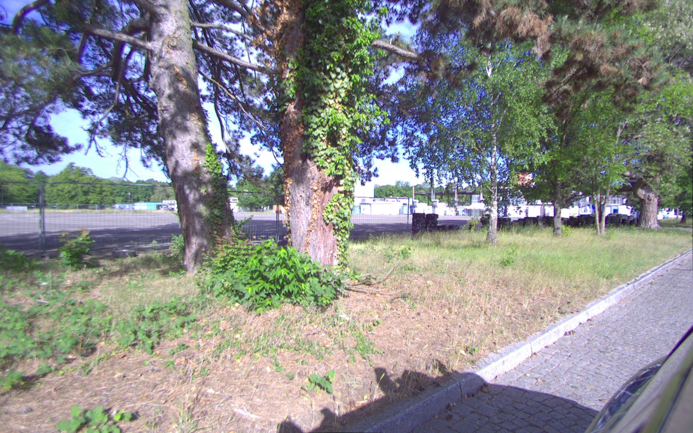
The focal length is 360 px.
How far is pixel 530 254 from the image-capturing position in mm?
7777

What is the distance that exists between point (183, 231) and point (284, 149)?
7.52 ft

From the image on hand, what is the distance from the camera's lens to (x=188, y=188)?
18.7 feet

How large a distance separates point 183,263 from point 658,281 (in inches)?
400

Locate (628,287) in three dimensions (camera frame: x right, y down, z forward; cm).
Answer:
(560, 142, 700)

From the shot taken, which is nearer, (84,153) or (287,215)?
(287,215)

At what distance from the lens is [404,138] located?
1111 centimetres

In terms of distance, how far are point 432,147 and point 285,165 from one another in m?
8.28

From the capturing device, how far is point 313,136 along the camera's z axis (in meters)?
4.63

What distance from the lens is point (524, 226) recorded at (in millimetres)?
20943

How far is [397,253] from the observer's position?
8566mm

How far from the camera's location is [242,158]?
38.2 ft

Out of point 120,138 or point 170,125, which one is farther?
point 120,138

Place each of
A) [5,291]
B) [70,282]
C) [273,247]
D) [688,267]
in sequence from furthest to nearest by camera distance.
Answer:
[688,267] → [70,282] → [5,291] → [273,247]

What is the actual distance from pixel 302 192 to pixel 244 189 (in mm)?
7533

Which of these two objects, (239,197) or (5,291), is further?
(239,197)

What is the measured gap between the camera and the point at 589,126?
15.9 m

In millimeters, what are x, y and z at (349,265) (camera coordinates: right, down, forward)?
(141, 962, 6733)

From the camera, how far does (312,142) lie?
4.61 m

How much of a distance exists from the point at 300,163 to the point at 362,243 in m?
6.74

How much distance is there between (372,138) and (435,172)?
12.3ft

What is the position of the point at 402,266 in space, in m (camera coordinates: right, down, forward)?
(1.16, 1.00, 6.86)

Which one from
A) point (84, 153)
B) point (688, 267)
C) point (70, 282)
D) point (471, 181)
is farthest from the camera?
point (471, 181)
